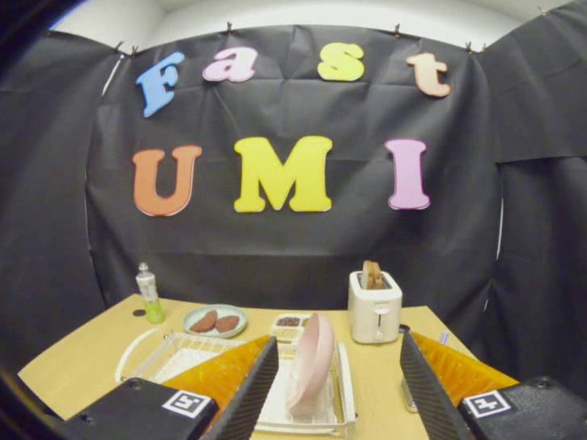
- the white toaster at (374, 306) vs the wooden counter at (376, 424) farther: white toaster
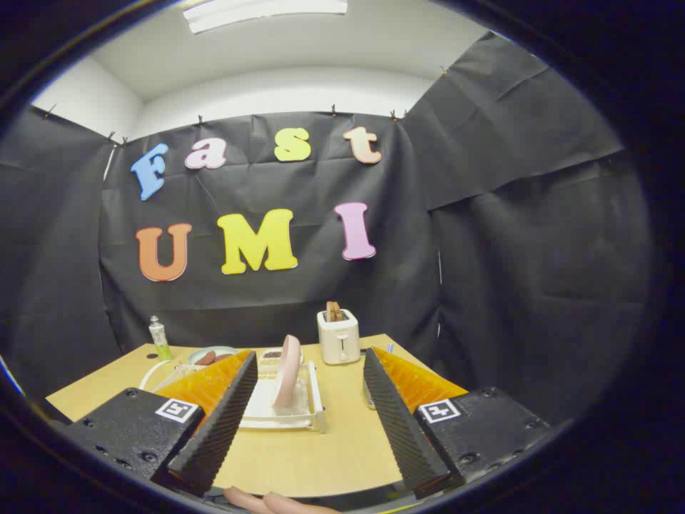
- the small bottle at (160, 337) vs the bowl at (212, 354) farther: bowl
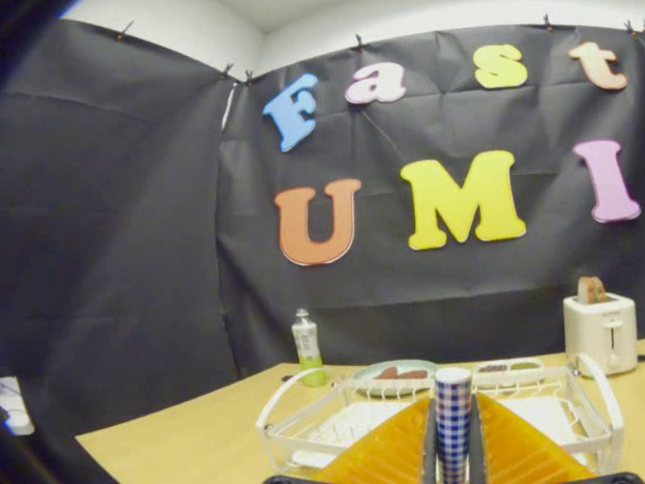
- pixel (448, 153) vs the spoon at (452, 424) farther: pixel (448, 153)
